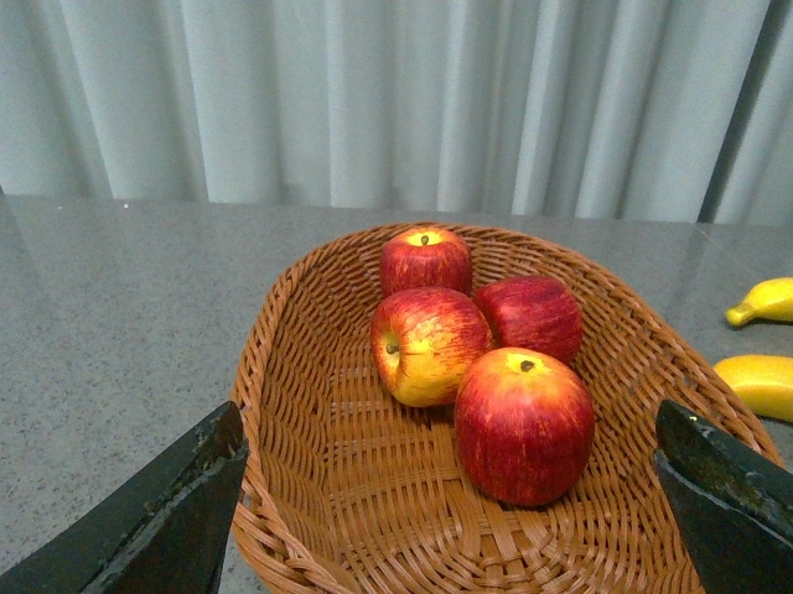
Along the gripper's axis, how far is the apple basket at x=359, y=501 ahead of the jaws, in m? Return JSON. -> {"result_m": 0.084}
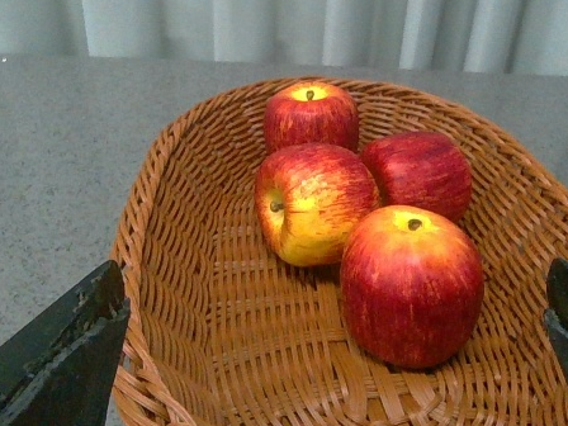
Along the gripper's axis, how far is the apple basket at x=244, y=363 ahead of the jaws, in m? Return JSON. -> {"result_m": 0.084}
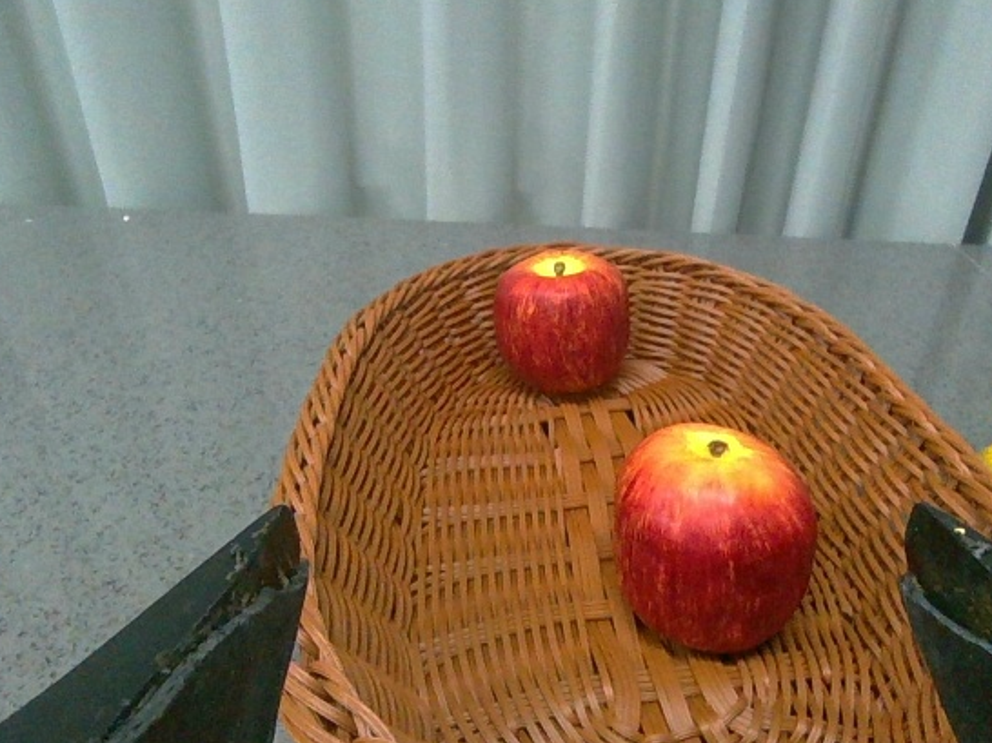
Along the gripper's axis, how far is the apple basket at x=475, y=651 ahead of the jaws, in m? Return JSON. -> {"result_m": 0.085}
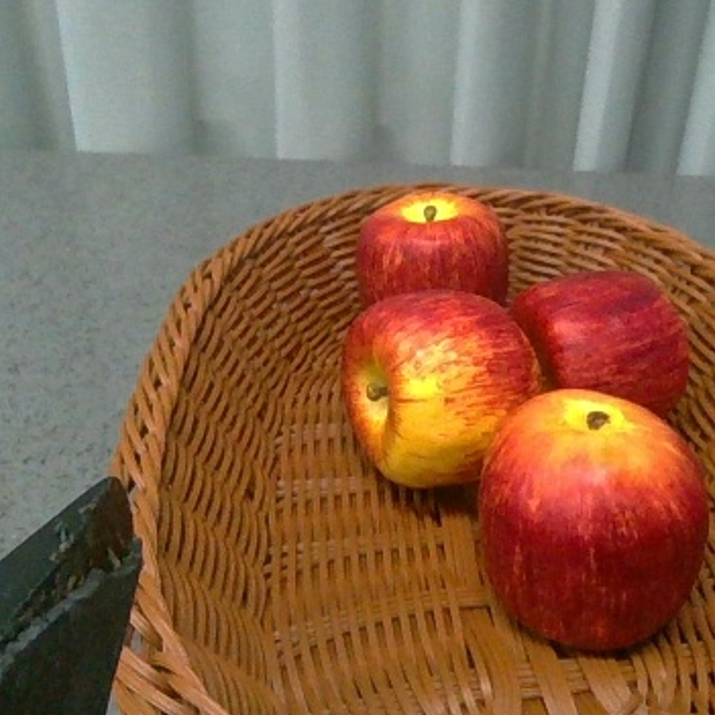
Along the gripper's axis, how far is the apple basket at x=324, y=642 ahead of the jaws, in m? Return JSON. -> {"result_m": 0.084}
